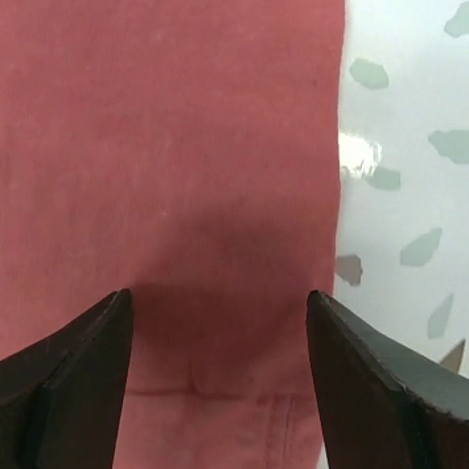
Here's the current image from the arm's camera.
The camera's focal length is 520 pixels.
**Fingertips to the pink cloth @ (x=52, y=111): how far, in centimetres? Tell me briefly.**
Looks like 7.0 cm.

